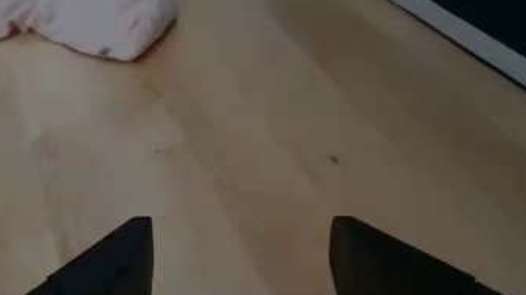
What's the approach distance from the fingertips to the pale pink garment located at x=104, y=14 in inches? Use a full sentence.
Depth-wise, along the approach, the pale pink garment located at x=104, y=14 lies in front of the fingers by 11.4 in.
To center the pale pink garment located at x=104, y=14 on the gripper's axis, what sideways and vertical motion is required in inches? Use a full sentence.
Before approaching the pale pink garment located at x=104, y=14, the arm must first move 3.0 in left and 0.7 in up.
